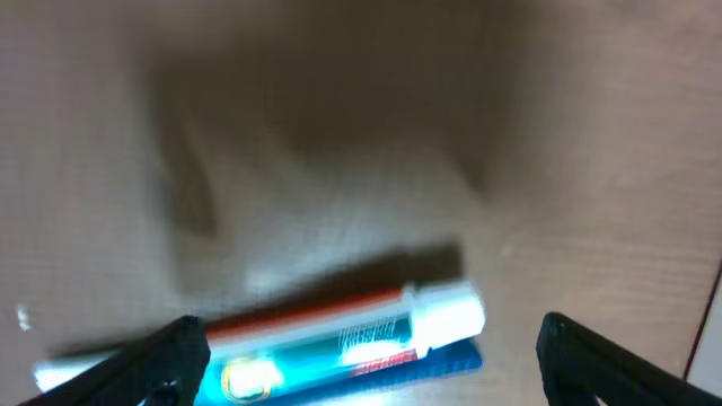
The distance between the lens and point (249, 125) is 11.2 cm.
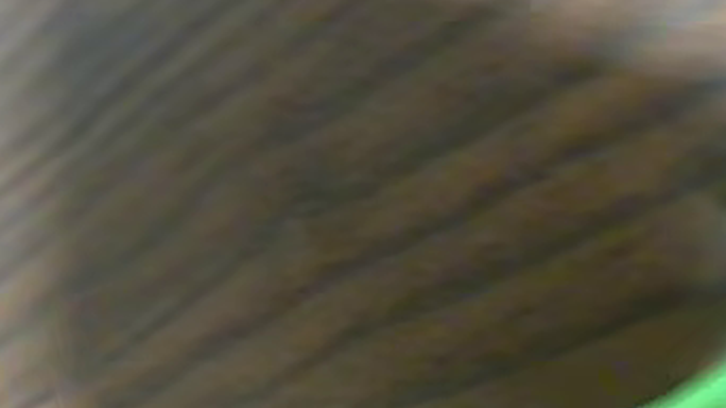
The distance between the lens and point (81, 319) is 12.3 cm.
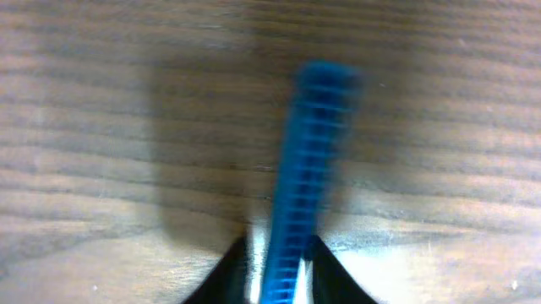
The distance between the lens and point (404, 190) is 8.9 cm.
